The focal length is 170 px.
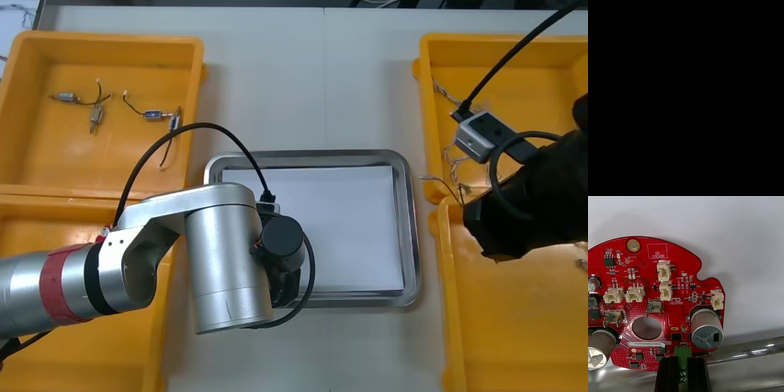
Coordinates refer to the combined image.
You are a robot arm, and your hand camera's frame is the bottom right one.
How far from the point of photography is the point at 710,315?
0.10 meters

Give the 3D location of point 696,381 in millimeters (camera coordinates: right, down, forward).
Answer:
(5, 45, 90)

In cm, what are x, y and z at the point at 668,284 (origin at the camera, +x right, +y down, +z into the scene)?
(-0.9, -0.5, 9.0)

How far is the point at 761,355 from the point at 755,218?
0.10m

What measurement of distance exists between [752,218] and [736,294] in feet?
0.16

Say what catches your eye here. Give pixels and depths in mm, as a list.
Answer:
- metal tray (753, 350): 134 mm
- round red circuit board (649, 291): 92 mm

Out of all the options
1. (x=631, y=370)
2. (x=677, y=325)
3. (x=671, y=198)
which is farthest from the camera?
(x=631, y=370)

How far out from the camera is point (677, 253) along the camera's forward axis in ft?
0.29

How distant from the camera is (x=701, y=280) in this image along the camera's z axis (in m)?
0.10

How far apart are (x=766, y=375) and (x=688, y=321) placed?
68 mm

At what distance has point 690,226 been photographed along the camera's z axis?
0.307 ft

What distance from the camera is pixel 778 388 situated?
0.12 meters

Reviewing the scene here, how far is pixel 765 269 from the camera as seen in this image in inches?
4.29

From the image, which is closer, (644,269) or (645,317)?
(644,269)

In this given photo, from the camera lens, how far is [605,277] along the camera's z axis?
0.288 ft

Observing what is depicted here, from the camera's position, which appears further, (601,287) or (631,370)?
(631,370)

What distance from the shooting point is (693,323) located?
3.91 inches

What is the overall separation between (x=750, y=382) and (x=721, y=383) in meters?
0.02
